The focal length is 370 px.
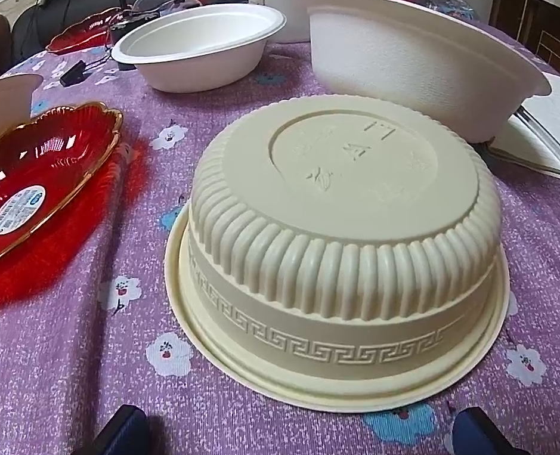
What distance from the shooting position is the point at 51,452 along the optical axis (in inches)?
3.60

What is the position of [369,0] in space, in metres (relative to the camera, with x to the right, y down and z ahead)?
(0.034, -0.096, 0.128)

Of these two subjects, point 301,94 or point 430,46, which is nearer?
point 430,46

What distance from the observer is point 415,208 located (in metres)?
0.099

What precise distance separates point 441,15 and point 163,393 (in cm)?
17.4

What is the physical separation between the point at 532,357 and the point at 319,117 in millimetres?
124

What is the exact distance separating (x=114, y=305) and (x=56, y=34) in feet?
5.150

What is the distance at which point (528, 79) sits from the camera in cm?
13.1

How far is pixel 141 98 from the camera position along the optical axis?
0.266m

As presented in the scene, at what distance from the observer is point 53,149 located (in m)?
0.225

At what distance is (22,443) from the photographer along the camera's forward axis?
9.3cm

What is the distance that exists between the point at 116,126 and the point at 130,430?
6.56 inches

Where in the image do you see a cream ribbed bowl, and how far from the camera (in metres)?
(341,255), 0.091 metres

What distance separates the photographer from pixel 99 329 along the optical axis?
0.129 meters

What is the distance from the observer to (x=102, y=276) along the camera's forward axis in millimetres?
147

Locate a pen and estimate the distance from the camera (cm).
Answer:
(556,149), 20.4 cm

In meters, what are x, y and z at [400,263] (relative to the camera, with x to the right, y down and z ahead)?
(0.030, 0.008, 0.089)

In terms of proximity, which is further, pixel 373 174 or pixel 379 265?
pixel 373 174

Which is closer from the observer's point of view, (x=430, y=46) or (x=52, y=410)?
(x=52, y=410)
